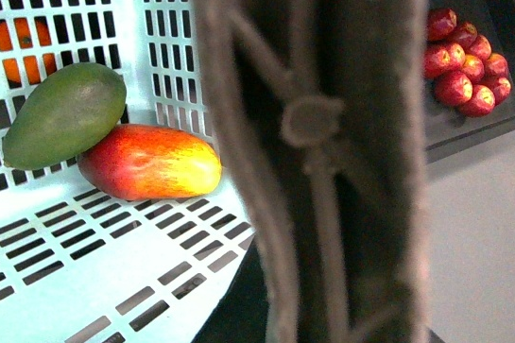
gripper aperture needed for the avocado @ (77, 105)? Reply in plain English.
Approximately 5.4 centimeters.

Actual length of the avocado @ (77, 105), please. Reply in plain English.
I'd put the avocado @ (77, 105) at 9.6 centimeters.

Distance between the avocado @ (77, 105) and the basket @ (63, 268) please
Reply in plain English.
Somewhere around 10.8 centimeters.

